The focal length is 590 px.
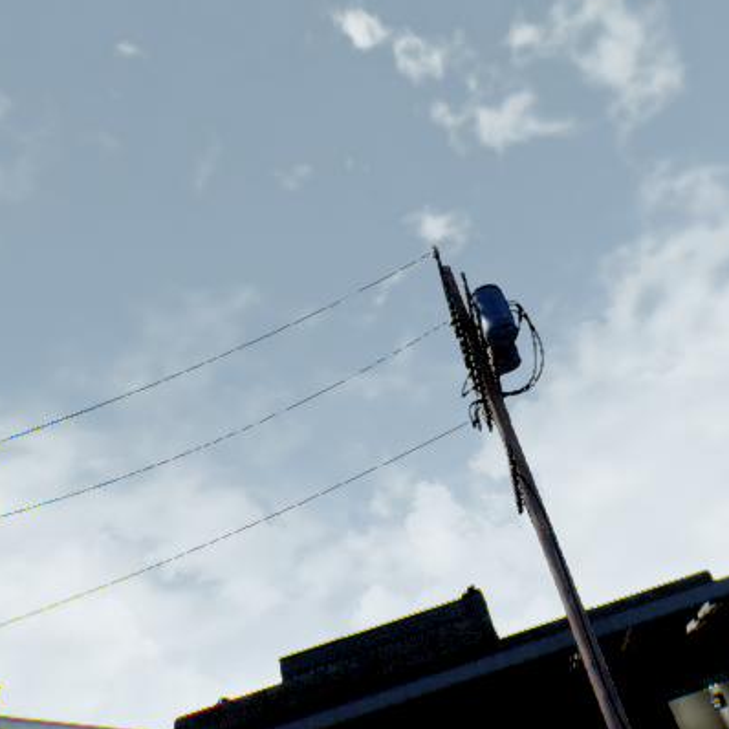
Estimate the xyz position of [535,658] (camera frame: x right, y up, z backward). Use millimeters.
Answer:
(5170, -8461, -17764)

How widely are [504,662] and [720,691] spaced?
13.1m

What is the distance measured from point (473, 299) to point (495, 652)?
12063 mm

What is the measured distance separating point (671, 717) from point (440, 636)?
6.56m

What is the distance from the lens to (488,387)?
8.50m

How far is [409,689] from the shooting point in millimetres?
17014

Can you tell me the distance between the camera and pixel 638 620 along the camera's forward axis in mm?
16121

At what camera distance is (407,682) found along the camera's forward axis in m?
17.1

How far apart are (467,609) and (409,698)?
683 centimetres

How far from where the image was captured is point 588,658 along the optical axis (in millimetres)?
6487

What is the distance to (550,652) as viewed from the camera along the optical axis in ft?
53.8

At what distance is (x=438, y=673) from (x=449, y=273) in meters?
12.2

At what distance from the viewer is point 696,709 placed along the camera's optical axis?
25092mm

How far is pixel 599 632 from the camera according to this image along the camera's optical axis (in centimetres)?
1626

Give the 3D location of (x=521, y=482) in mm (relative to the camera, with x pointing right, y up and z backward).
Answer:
(2105, -1513, -7672)

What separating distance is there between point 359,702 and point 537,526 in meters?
12.3

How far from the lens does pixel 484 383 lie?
856 centimetres

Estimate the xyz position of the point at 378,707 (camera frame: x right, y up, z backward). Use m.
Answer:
(0.58, -9.11, -17.03)
